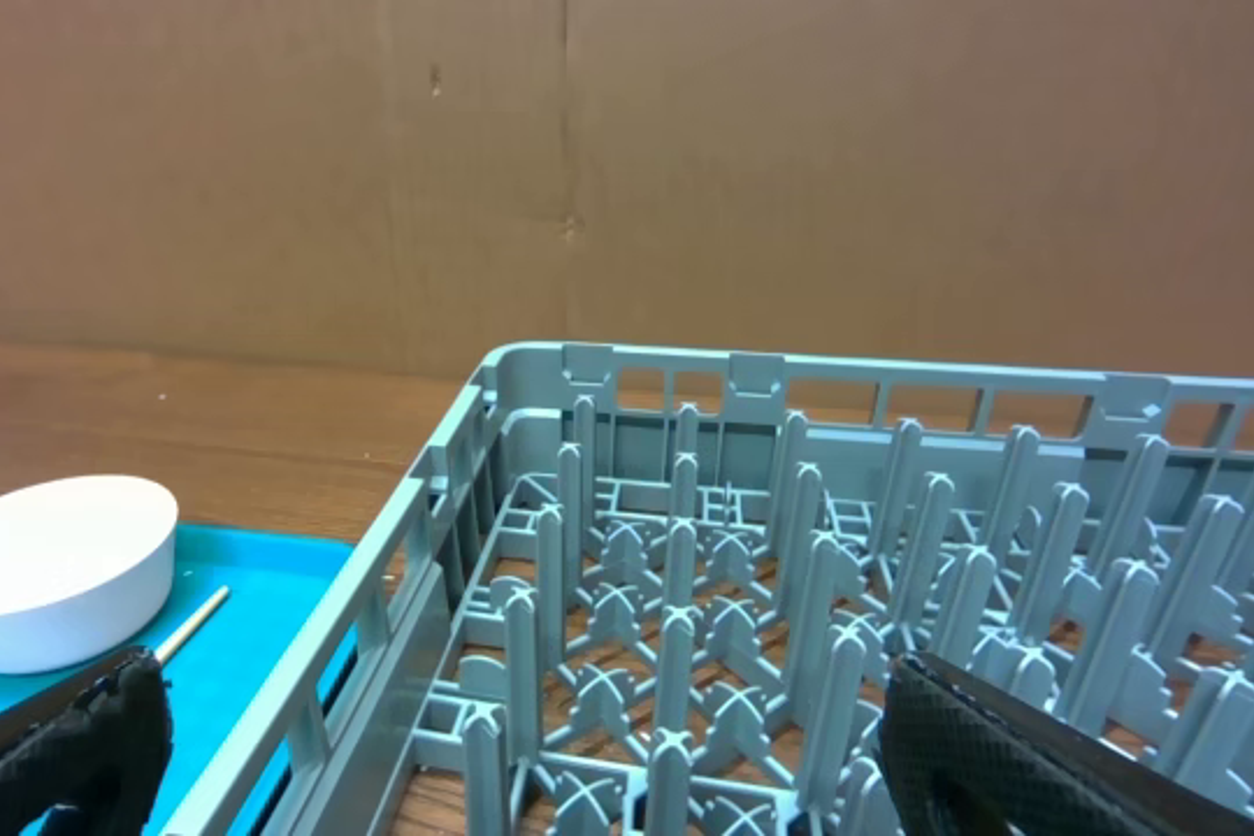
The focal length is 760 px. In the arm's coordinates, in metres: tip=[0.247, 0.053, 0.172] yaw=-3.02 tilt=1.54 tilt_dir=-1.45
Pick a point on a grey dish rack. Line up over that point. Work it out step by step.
Grey dish rack: pixel (716, 535)
Spot straight below the gripper: below the image
Gap right in the image ≈ 0.095 m
Gap up in the image ≈ 0.252 m
Image right, in the arm's axes = (cos(yaw), sin(yaw)) = (cos(-3.02), sin(-3.02)) = (-0.993, -0.121)
Image up, in the arm's axes = (-sin(yaw), cos(yaw)) = (0.121, -0.993)
Move = gap right * image right + gap up * image up = 0.095 * (-0.993, -0.121) + 0.252 * (0.121, -0.993) = (-0.064, -0.262) m
Goal = tip + move = (0.247, 0.053) + (-0.064, -0.262) = (0.183, -0.209) m
Length of the move = sqrt((-0.064)^2 + (-0.262)^2) = 0.270 m
Lined up already (within 0.02 m)? 0.270 >= 0.02, so no
